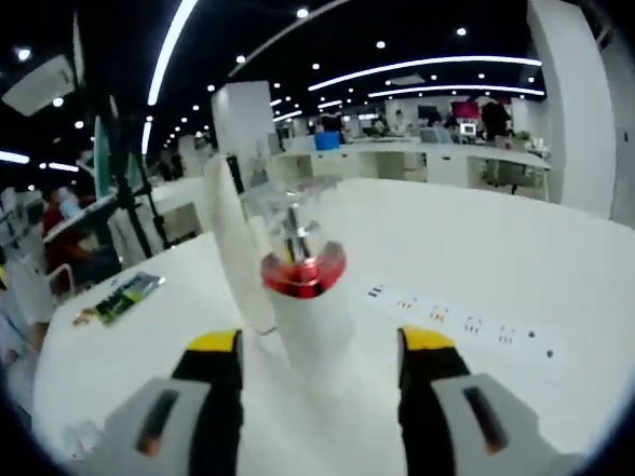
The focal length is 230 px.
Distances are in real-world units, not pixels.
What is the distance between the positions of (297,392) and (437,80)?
6264mm

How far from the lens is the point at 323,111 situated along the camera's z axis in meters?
4.90

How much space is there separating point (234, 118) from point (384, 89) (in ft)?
12.57

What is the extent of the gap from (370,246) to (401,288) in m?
0.12

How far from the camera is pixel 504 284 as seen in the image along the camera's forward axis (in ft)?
0.69

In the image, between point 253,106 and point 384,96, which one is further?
point 384,96

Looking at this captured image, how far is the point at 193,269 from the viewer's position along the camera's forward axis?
383mm

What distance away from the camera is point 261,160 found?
3946mm

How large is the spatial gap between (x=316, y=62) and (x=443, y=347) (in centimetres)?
503.4

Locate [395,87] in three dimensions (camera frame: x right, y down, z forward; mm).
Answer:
(1961, -3753, 4511)

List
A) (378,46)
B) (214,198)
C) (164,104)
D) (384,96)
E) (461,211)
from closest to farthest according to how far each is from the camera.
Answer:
(214,198)
(461,211)
(378,46)
(164,104)
(384,96)

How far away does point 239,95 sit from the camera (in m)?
3.73

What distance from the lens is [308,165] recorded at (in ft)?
11.96

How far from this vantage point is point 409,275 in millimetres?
279

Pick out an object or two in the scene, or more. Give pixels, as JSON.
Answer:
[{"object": "bottle", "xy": [306, 298]}]

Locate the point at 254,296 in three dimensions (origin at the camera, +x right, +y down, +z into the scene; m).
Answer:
(-0.051, 0.047, 0.173)

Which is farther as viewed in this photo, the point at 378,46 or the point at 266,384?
the point at 378,46

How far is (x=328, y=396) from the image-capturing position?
0.492 ft
